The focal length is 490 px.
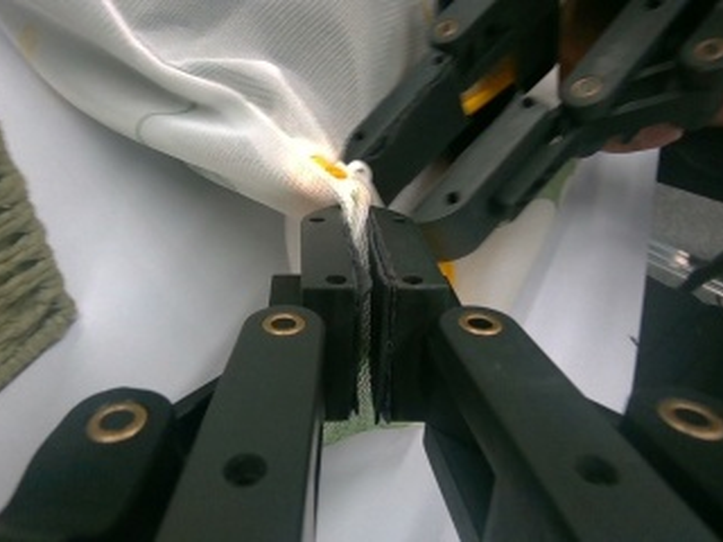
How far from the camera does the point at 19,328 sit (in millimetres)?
130

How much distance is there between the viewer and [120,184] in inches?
7.65

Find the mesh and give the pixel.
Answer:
(229, 77)

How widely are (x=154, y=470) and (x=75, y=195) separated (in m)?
0.169

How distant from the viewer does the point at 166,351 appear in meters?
0.156

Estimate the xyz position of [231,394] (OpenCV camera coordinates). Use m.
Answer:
(-0.017, 0.016, 0.061)

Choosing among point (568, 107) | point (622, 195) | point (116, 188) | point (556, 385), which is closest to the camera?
point (556, 385)

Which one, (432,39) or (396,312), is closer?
(396,312)

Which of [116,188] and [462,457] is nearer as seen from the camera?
[462,457]

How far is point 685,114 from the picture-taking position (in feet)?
0.421

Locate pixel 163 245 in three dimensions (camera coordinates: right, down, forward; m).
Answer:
(-0.075, -0.010, 0.181)

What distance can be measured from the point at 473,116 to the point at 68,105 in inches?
7.17

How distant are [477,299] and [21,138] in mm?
201

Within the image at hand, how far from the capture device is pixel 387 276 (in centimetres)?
8.6

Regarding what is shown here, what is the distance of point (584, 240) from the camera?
0.772 feet

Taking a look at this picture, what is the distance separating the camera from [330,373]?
3.36 inches

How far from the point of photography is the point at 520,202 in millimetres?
123
